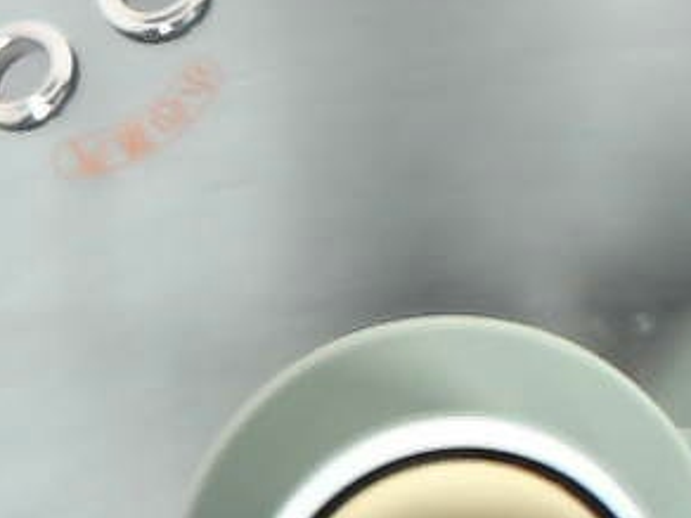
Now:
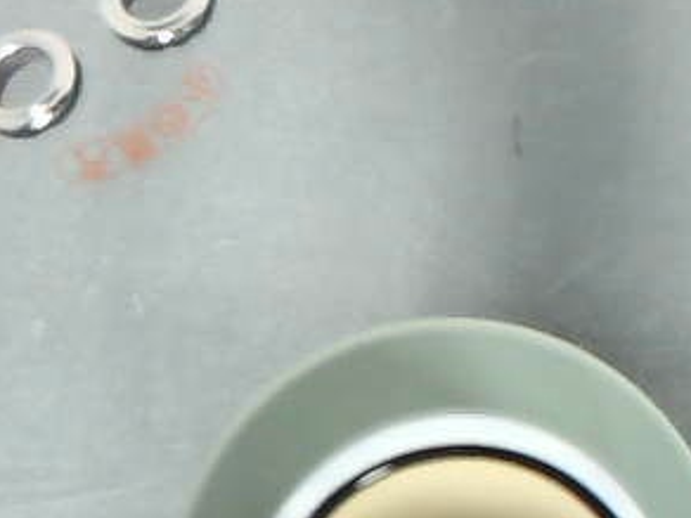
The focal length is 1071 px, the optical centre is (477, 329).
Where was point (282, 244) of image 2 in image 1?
[3, 319]
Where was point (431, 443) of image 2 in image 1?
moved
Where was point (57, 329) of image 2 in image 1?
out of view
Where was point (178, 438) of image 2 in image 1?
out of view
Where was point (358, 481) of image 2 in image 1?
moved
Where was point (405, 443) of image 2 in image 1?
moved
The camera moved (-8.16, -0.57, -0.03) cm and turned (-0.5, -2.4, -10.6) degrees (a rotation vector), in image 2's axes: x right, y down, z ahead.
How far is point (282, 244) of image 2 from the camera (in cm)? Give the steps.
Same point in image 1: (3, 319)
Lens distortion: small
Corrected for the turn = (3, 319) rotated by (0.5, 2.4, 10.6) degrees = (66, 228)
Parallax in x = 66 − 282 = -216 px
Pixels from centre = 66 − 477 = -411 px
Depth = (focal length × move right − pixels from centre × move ahead) ÷ parallax = (1071 × (-8.16) − (-411) × (-0.03)) ÷ (-216) = (-8739.36 − 12.33) ÷ (-216) = -8751.69 ÷ (-216) = 40.5 cm
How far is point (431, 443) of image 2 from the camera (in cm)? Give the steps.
Same point in image 1: it moved, so can't triangulate
Depth by eye ≈ 11.0 cm
